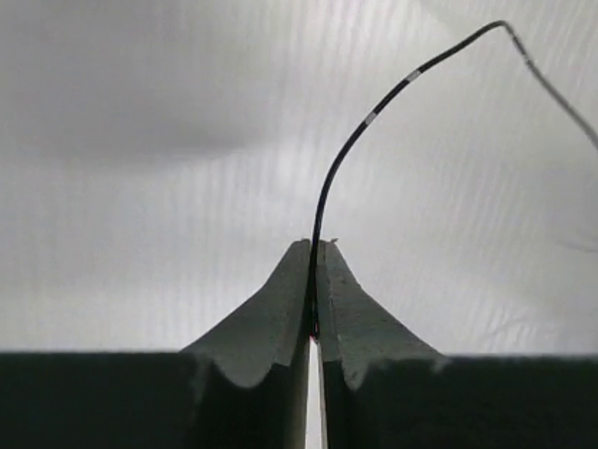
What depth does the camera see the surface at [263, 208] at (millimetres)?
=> 200 mm.
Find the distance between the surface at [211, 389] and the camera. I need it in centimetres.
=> Close to 3.7 cm.
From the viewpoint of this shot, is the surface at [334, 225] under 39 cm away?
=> yes
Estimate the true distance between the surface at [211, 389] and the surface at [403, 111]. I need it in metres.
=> About 0.169 m, straight-line.
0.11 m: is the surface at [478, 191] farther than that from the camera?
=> yes
